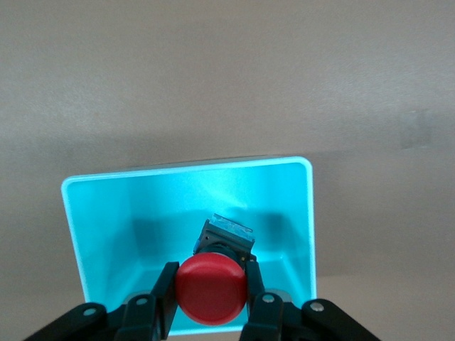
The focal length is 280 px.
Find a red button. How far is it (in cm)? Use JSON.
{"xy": [210, 282], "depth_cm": 14.8}
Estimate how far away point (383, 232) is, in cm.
24.0
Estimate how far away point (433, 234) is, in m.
0.24
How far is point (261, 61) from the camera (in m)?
0.21
